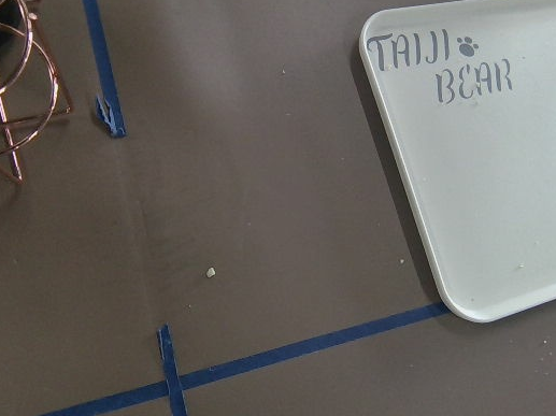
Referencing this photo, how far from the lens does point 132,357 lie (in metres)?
0.325

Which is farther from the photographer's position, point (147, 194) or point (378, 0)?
point (378, 0)

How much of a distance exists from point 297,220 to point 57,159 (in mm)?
172

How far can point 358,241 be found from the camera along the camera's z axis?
1.246 ft

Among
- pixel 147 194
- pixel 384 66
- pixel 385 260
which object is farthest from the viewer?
pixel 384 66

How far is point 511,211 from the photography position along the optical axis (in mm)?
415

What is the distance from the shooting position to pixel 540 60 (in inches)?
18.07

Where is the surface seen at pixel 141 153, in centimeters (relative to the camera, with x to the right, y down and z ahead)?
(-9.7, -3.9, 35.8)

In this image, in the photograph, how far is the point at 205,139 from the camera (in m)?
0.371

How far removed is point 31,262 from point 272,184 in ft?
0.563

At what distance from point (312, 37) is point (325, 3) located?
0.034m

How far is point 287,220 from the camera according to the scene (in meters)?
0.371

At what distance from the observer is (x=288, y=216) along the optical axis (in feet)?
1.219

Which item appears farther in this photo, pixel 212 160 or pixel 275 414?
pixel 212 160

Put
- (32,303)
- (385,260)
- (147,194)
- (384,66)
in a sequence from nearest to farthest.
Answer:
1. (32,303)
2. (147,194)
3. (385,260)
4. (384,66)

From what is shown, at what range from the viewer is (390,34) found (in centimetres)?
42.8

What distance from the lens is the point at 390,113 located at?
41.0 centimetres

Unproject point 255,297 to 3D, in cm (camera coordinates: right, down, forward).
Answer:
(-1.6, 6.3, 35.2)

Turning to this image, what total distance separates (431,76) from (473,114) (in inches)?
1.90

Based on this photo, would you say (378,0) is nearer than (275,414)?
No

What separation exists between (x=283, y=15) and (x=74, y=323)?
0.281m

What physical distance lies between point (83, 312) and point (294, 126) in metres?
0.202

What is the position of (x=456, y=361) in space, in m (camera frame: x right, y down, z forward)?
(0.136, 0.117, 0.375)
